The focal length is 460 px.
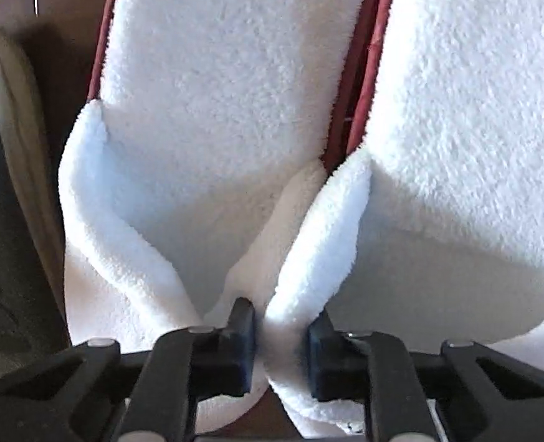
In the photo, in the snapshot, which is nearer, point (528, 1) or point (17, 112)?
point (528, 1)

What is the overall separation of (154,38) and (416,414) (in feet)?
0.432

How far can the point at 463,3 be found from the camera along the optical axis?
116mm

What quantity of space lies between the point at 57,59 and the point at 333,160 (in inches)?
6.33

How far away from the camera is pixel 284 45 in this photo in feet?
0.453

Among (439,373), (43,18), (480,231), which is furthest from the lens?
(43,18)

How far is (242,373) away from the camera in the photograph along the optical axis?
0.102m

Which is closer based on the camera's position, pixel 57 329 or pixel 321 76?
pixel 321 76

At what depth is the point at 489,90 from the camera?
4.79 inches

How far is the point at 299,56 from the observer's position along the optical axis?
0.457ft

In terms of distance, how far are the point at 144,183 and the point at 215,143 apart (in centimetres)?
2.9

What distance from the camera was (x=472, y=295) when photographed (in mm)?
136

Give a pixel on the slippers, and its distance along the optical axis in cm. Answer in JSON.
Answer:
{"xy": [511, 83], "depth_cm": 11.9}

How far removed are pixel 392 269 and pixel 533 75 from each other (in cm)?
7.5

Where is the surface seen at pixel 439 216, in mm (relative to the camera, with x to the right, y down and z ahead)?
(52, -1, 138)

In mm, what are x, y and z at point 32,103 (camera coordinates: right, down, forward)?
(-131, -63, 225)

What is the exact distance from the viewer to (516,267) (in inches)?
5.20

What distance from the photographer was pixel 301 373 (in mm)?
118
